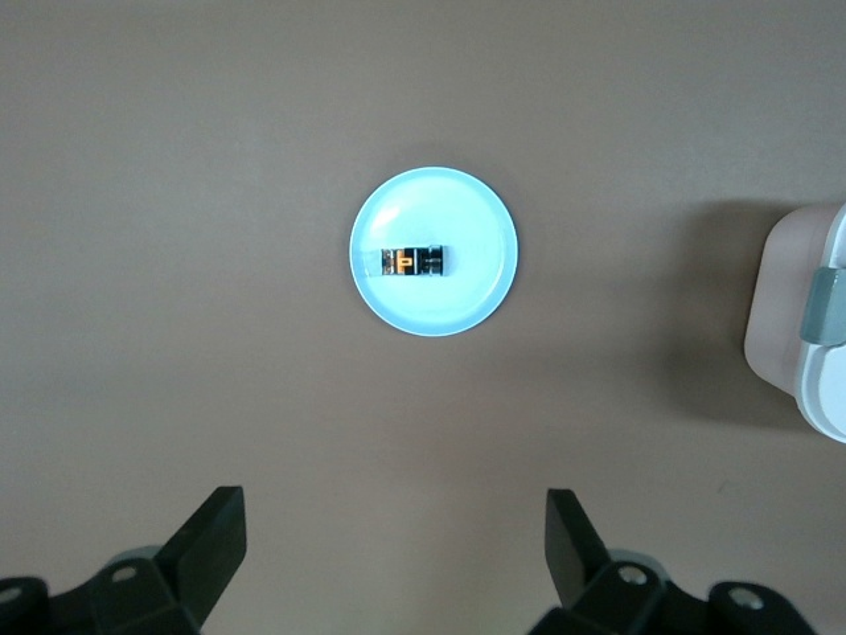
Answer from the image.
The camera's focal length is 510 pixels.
If the robot picked up the light blue plate near <427, 205>, which horizontal direction would it need to carry it to reach the lid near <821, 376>?
Answer: right
Which vertical direction in the image leads the gripper away from the light blue plate near <427, 205>?
Answer: down
Say the robot moves its gripper 7 inches forward in the direction it's pointing. Would the fingertips end up short of where they'd be level with the lid? Yes or no?
Answer: yes
Considering only the image's vertical axis, to reach the light blue plate near <427, 205>, which way does the lid need to move?
Answer: up
